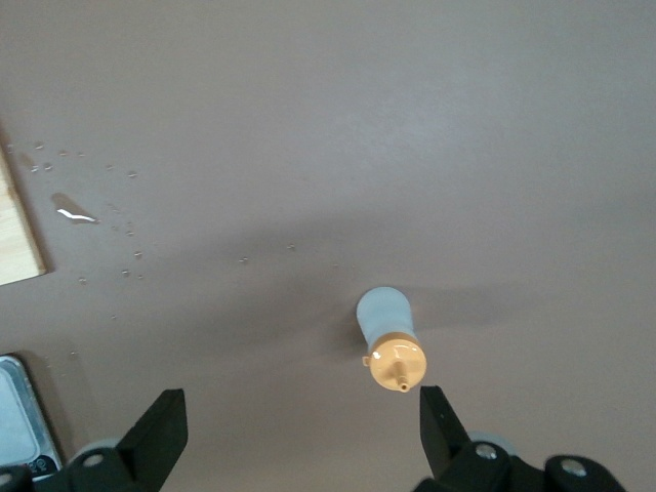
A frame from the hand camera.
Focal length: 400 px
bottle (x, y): x=391, y=343
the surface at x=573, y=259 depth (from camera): 51.2 centimeters
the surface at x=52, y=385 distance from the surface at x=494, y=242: 65.1 centimeters
